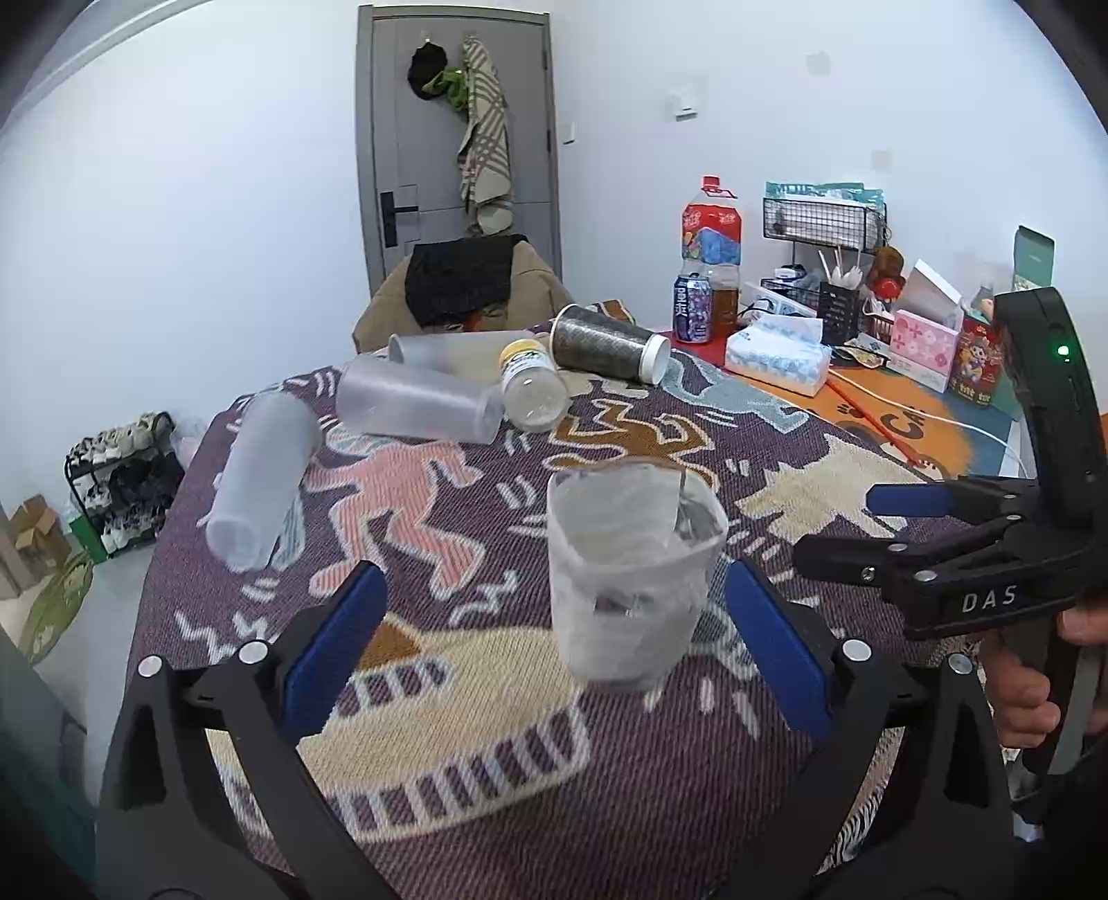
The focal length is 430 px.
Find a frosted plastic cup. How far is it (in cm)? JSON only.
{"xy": [422, 401], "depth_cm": 38.8}
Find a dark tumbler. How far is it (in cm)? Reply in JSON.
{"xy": [610, 343], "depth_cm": 49.7}
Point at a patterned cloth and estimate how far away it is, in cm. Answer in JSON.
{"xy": [485, 748], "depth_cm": 15.8}
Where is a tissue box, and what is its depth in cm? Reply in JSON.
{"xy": [776, 354], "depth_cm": 50.0}
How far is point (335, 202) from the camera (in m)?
1.33
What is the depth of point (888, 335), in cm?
61.3
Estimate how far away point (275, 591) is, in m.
0.24
